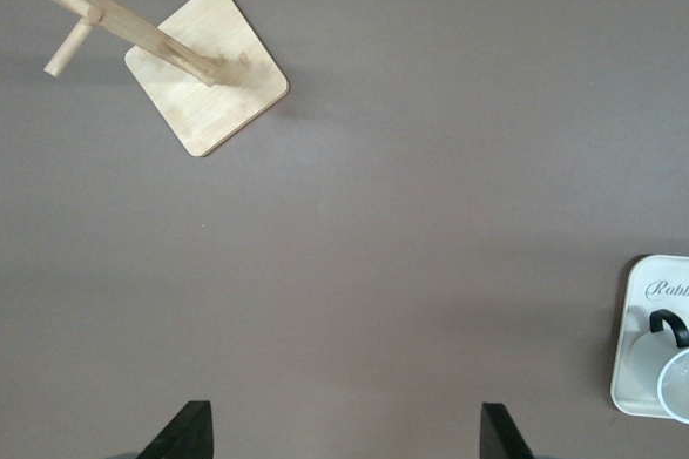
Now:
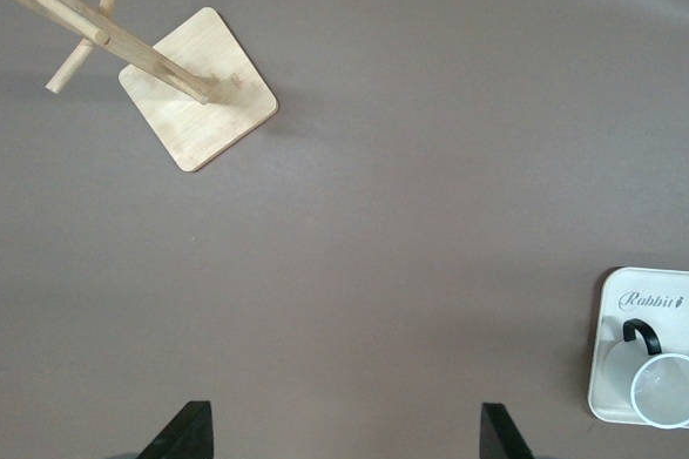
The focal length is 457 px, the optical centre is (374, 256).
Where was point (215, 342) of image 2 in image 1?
[227, 330]
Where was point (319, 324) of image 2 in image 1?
[333, 313]
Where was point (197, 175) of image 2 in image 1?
[207, 160]
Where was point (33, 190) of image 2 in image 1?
[42, 177]
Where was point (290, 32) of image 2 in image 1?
[300, 8]
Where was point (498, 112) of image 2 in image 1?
[520, 90]
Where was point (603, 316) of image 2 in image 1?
[629, 306]
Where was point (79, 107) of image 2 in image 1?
[85, 90]
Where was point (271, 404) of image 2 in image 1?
[285, 393]
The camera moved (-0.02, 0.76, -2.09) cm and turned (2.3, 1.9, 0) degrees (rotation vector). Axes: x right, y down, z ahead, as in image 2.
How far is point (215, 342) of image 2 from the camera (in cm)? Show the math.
Match in image 1: (227, 330)
Lens distortion: small
With the camera's turn undone = (227, 330) rotated by (-2.3, -1.9, 0) degrees = (209, 350)
Shift in y = 350 - 342 = 8 px, too small to triangulate
Estimated depth ~ 65.2 cm
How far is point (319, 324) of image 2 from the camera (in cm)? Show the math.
Match in image 1: (333, 313)
Lens distortion: small
With the camera's turn undone = (333, 313) rotated by (-2.3, -1.9, 0) degrees = (317, 332)
Shift in y = 332 - 324 = 8 px, too small to triangulate
Estimated depth ~ 64.4 cm
